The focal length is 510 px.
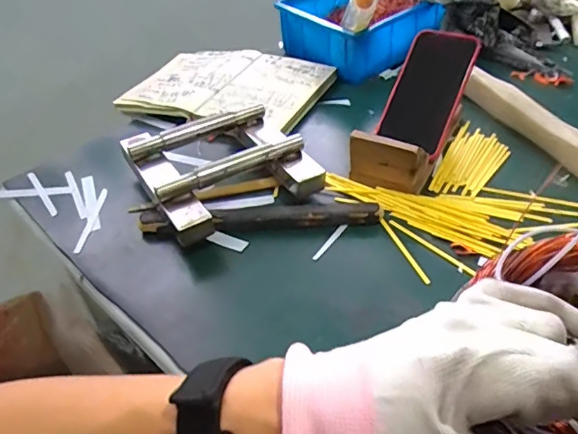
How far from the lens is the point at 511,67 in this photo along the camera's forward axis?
77.3cm

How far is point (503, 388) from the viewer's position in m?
0.185

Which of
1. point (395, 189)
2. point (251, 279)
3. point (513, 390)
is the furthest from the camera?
point (395, 189)

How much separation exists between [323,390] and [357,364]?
0.058 ft

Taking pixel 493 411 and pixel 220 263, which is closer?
pixel 493 411

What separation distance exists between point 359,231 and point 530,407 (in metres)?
0.366

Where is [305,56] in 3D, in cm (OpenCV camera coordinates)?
(2.7, -26.6, 84.8)

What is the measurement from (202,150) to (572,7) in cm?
64.9

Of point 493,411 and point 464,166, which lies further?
point 464,166

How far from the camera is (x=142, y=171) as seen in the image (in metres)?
0.597

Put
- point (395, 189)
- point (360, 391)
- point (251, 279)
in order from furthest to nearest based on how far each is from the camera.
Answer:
point (395, 189) → point (251, 279) → point (360, 391)

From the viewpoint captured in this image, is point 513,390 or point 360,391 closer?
point 513,390

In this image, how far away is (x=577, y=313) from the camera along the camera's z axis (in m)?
0.226

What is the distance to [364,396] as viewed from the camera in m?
0.208

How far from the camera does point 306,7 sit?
881 mm

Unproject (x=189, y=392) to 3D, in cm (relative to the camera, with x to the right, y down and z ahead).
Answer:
(-4.5, 7.9, 23.1)

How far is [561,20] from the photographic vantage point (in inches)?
34.05

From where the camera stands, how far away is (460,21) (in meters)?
0.801

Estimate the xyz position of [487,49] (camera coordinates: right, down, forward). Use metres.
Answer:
(0.305, -0.257, 0.786)

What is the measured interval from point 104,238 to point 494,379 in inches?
18.84

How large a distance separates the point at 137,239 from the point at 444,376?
438 millimetres

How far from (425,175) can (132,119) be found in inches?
17.09

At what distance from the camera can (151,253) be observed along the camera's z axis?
0.551 meters
